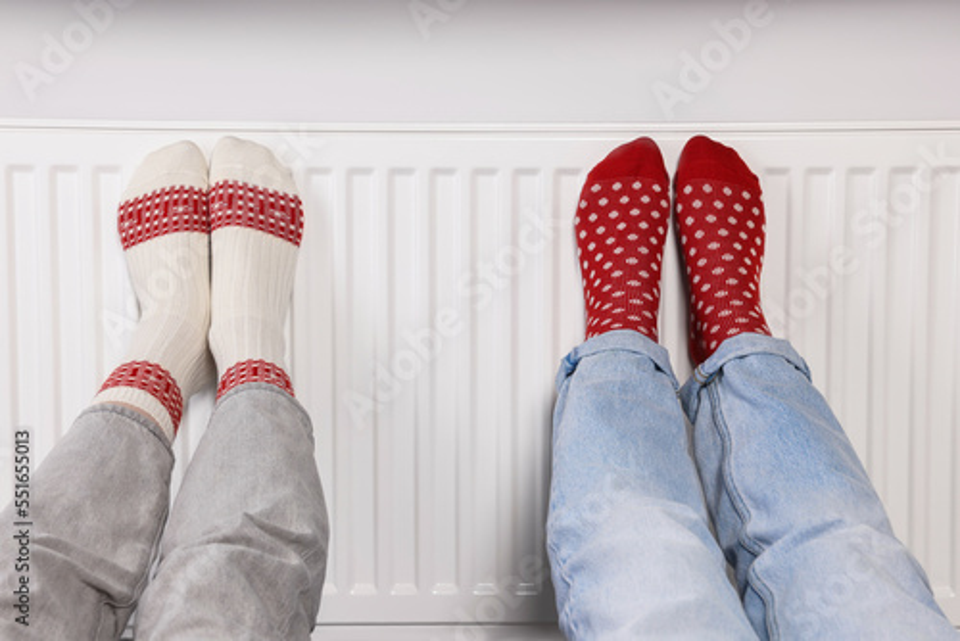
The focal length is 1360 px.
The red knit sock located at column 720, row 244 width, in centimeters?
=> About 8.5 centimeters.
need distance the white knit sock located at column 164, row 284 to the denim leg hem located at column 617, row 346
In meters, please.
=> About 0.472 meters.
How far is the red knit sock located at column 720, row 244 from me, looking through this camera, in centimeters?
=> About 142.2 centimeters.
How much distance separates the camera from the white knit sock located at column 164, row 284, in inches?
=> About 55.5 inches.
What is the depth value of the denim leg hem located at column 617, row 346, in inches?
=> About 53.6 inches.
